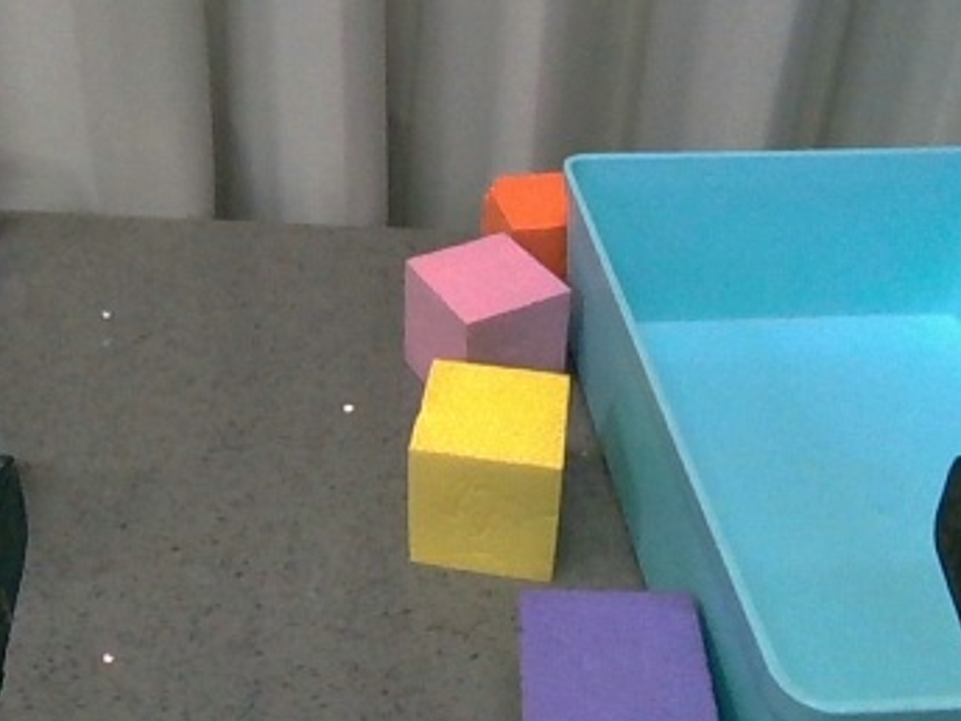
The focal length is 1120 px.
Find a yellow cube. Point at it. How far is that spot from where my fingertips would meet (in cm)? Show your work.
Where the fingertips would meet: pixel (454, 487), depth: about 10.0 cm
Yellow cube: pixel (487, 445), depth: about 43.5 cm
Forward = object depth - fingertip depth = 43.5 - 10.0 = 33.5 cm
Right of the fingertips: about 3.9 cm
Down from the fingertips: about 5.9 cm
Distance = sqrt(forward^2 + right^2 + down^2) = sqrt(33.5^2 + 3.9^2 + 5.9^2) = 34.2 cm
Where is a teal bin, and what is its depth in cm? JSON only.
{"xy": [808, 328], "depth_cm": 60.6}
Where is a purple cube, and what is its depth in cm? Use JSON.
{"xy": [618, 691], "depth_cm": 34.1}
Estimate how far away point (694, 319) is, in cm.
61.4
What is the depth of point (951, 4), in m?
0.66
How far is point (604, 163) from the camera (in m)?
0.57
